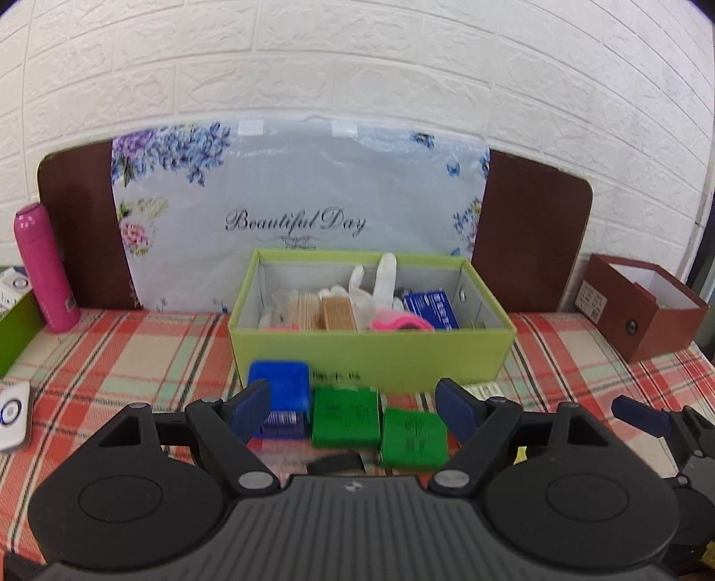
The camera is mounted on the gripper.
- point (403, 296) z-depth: 403 millimeters
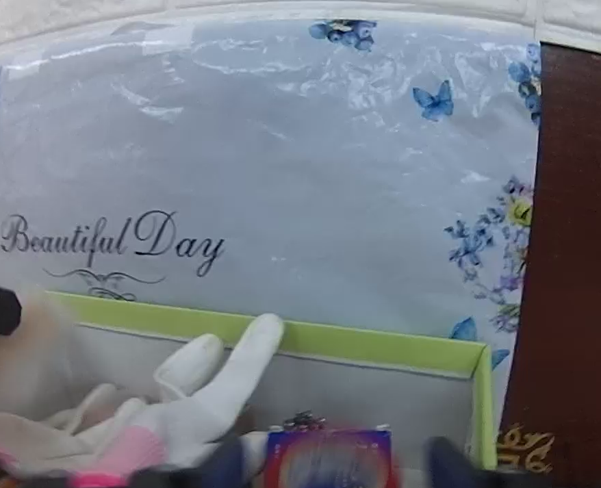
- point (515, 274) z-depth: 236 millimeters
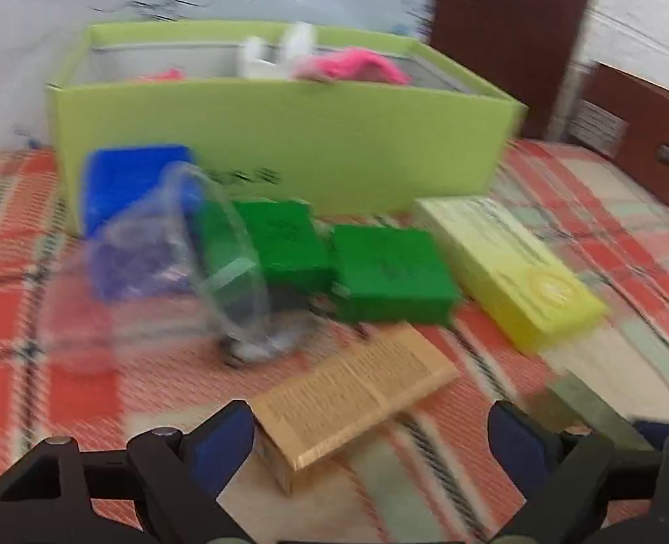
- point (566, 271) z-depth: 276 millimeters
